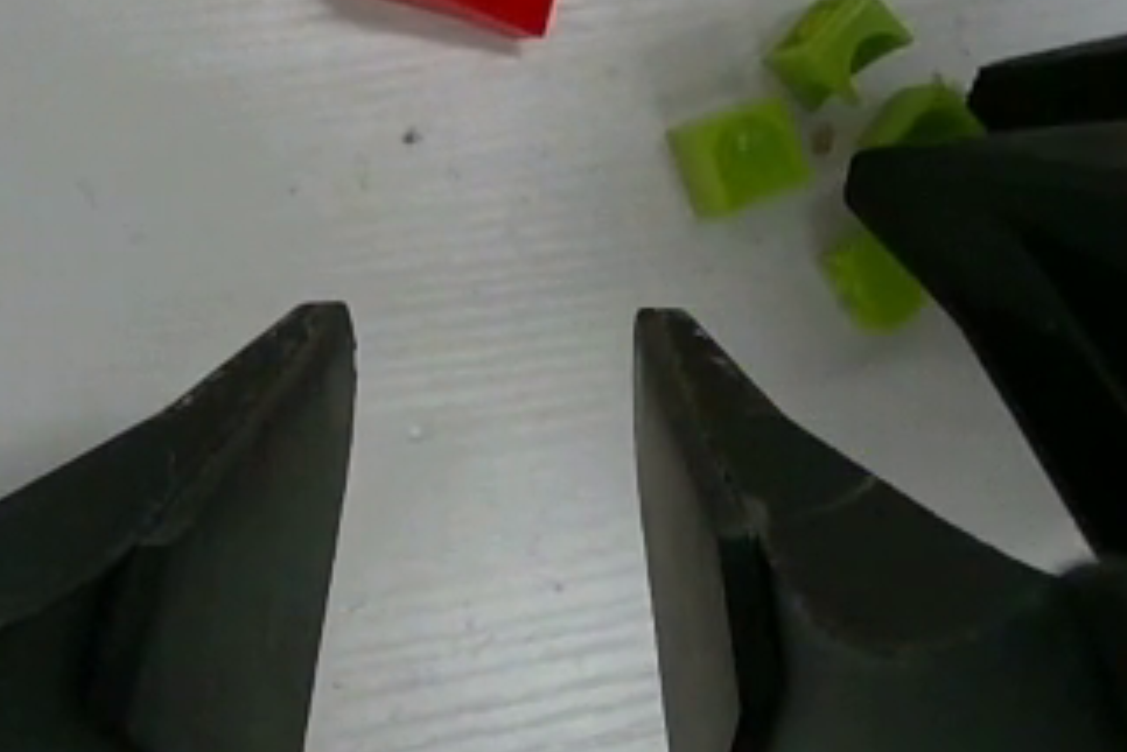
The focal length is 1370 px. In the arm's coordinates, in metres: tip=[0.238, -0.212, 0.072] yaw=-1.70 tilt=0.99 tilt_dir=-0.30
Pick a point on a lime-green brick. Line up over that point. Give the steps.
Lime-green brick: at (740, 159)
Where the gripper would land: (418, 325)
Offset right in the picture: about 0.051 m
Offset up in the picture: about 0.026 m
Picture right, in the arm's axes = (cos(yaw), sin(yaw)) = (cos(-1.70), sin(-1.70)) = (-0.129, -0.992)
Picture up, in the arm's axes = (-sin(yaw), cos(yaw)) = (0.992, -0.129)
Move = offset right * picture right + offset up * picture up = 0.051 * (-0.129, -0.992) + 0.026 * (0.992, -0.129) = (0.019, -0.054) m
Goal = tip + move = (0.238, -0.212) + (0.019, -0.054) = (0.257, -0.266) m
Length of the move = sqrt(0.019^2 + (-0.054)^2) = 0.057 m
Lined up already (within 0.02 m)? 0.057 >= 0.02, so no
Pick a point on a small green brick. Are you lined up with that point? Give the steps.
Small green brick: at (848, 29)
Where the gripper would land: (418, 325)
Offset right in the picture: about 0.067 m
Offset up in the picture: about 0.047 m
Picture right, in the arm's axes = (cos(yaw), sin(yaw)) = (cos(-1.70), sin(-1.70)) = (-0.129, -0.992)
Picture up, in the arm's axes = (-sin(yaw), cos(yaw)) = (0.992, -0.129)
Move = offset right * picture right + offset up * picture up = 0.067 * (-0.129, -0.992) + 0.047 * (0.992, -0.129) = (0.038, -0.073) m
Goal = tip + move = (0.238, -0.212) + (0.038, -0.073) = (0.276, -0.285) m
Length of the move = sqrt(0.038^2 + (-0.073)^2) = 0.082 m
Lined up (within 0.02 m)? 0.082 >= 0.02, so no
